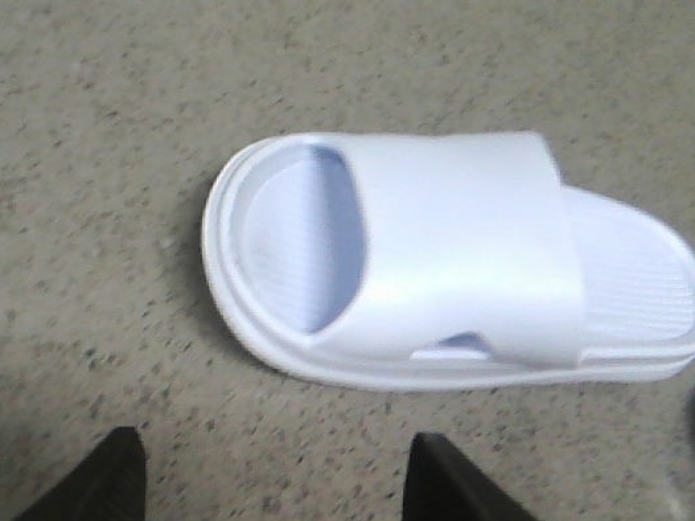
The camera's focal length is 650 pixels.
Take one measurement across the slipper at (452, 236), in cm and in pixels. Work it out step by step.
Actual size ≈ 9.4 cm
Edge pixels: (452, 137), (453, 388)
Size in the image = √((453 − 452)² + (388 − 137)²) = 251 px
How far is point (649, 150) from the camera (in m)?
0.380
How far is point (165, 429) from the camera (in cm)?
20.5
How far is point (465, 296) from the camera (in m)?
0.213
